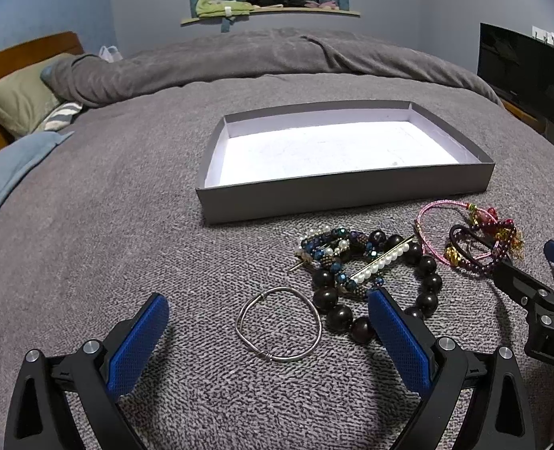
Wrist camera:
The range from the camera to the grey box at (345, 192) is 7.3 in.
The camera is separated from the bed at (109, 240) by 7.6 in.
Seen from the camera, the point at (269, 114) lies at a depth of 12.5 in.
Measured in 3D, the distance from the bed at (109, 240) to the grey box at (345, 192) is 8.4 in.
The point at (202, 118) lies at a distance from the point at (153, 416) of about 17.3 in.
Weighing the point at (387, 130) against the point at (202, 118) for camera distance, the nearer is the point at (387, 130).
